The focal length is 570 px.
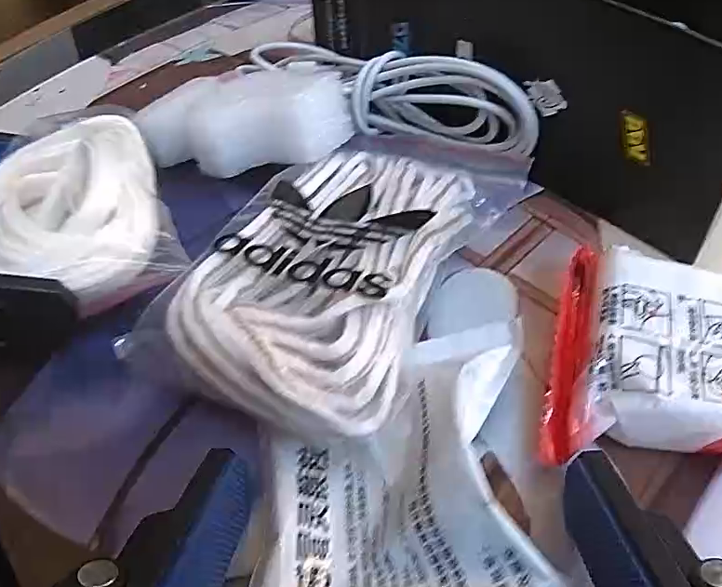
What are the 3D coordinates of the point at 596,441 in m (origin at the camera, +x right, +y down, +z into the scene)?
(0.056, 0.035, 0.126)

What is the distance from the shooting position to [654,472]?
0.119m

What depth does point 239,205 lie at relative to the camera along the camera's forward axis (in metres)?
0.194

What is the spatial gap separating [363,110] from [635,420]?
0.133 m

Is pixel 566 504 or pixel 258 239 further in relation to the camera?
pixel 258 239

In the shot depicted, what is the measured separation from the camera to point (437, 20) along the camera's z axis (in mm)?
179

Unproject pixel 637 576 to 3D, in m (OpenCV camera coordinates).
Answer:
(0.041, 0.042, 0.070)

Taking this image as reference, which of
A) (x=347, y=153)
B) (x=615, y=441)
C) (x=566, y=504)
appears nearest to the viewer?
(x=566, y=504)

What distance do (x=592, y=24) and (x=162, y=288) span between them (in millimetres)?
138

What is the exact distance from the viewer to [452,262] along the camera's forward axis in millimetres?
169

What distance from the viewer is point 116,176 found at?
15.0cm

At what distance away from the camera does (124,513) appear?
0.401 ft

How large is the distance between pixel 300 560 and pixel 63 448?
74 mm

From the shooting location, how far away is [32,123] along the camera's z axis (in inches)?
10.13

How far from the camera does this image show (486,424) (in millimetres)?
133

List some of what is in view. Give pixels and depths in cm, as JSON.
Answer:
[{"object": "open black cardboard box", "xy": [564, 85], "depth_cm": 16.0}, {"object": "black logo", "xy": [314, 280], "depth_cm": 12.8}, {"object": "red-edged tissue pack", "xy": [675, 364], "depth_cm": 11.2}, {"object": "white printed plastic packet", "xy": [396, 568], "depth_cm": 10.3}]

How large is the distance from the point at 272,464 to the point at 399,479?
3.0cm

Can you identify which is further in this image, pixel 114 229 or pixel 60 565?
pixel 114 229
